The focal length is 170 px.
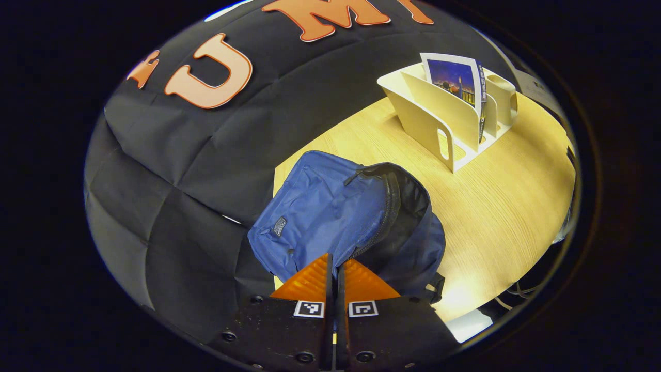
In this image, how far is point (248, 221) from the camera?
0.723m

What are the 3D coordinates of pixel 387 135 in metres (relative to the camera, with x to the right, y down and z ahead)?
(0.184, -0.194, 0.469)

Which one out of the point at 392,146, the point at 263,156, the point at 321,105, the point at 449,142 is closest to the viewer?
the point at 449,142

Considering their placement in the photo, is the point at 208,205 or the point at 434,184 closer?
the point at 434,184

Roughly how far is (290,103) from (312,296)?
1.994ft

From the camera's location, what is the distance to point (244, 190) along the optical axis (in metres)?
0.679

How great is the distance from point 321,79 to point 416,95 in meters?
0.316

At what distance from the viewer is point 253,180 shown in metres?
0.687

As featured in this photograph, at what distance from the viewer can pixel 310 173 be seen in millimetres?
444

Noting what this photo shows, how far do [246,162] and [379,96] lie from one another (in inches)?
24.71

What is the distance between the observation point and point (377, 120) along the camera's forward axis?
52.1cm

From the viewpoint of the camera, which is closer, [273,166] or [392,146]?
[392,146]

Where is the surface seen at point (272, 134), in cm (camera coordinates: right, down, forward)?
(-21.7, -24.6, 57.8)

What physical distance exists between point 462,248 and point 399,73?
486 millimetres

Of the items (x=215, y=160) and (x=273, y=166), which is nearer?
(x=215, y=160)

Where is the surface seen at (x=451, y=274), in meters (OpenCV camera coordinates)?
(0.234, 0.182, 0.209)

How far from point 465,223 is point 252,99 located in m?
0.721

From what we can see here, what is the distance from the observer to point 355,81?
1.534 feet

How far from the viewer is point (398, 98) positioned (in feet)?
0.967

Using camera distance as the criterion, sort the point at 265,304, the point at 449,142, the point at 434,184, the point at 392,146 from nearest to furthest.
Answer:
the point at 265,304, the point at 449,142, the point at 434,184, the point at 392,146

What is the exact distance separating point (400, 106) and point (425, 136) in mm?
99

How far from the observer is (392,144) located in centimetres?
44.6

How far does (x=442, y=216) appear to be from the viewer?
28.0 cm
